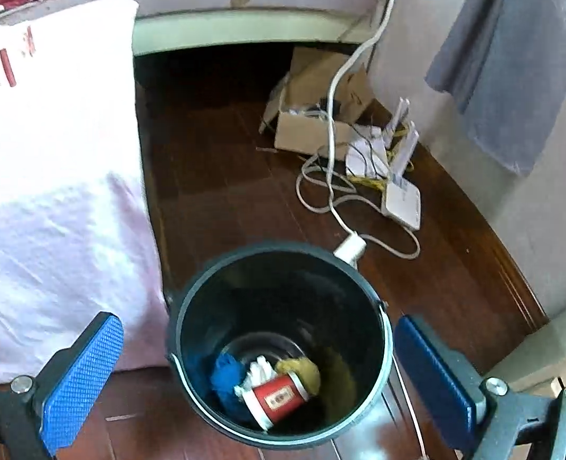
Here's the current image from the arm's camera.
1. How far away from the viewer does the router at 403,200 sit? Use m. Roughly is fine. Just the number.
0.77
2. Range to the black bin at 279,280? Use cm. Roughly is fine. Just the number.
44
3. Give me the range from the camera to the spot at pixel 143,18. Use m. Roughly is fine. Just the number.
0.58
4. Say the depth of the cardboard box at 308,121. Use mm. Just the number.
811
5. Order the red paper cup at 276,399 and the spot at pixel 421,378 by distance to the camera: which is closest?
spot at pixel 421,378
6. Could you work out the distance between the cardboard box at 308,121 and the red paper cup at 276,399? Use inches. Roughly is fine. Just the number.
26
